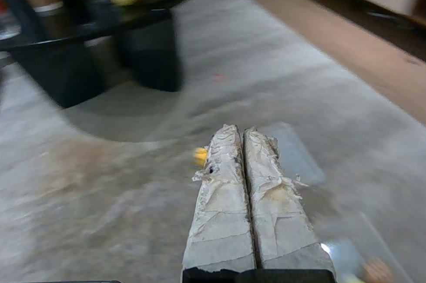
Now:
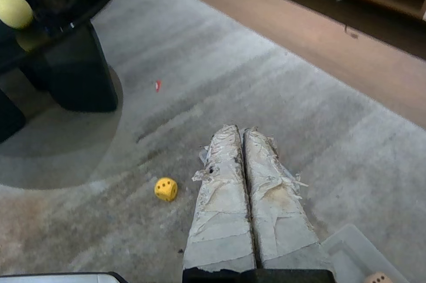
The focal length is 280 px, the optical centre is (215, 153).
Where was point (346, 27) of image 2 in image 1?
[406, 54]
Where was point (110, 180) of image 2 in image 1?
[161, 143]
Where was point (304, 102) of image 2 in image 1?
[346, 111]
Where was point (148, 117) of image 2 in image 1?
[203, 101]
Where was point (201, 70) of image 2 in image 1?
[258, 71]
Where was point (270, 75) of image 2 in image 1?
[319, 84]
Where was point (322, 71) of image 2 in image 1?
[371, 88]
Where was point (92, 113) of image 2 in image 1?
[159, 90]
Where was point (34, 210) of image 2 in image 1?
[98, 153]
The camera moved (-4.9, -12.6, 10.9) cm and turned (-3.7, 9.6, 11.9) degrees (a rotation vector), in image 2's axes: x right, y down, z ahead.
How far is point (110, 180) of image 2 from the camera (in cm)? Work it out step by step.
In image 1: (161, 143)
Lens distortion: small
Corrected for the turn = (161, 143) rotated by (3.7, -9.6, -11.9) degrees = (107, 141)
Parallax in y = 141 - 180 = -39 px
Pixels from centre = 141 - 153 = -12 px
Depth = (focal length * move down - pixels from centre * move ahead) / parallax = (280 * (-12.6) - (-12) * 10.9) / (-39) = (-3528 - (-130.8)) / (-39) = -3397.2 / (-39) = 87.1 cm
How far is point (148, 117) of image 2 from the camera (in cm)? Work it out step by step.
In image 1: (203, 101)
Lens distortion: small
Corrected for the turn = (203, 101) rotated by (3.7, -9.6, -11.9) degrees = (142, 89)
Parallax in y = 89 - 117 = -28 px
Pixels from centre = 89 - 153 = -64 px
Depth = (focal length * move down - pixels from centre * move ahead) / parallax = (280 * (-12.6) - (-64) * 10.9) / (-28) = (-3528 - (-697.6)) / (-28) = -2830.4 / (-28) = 101.1 cm
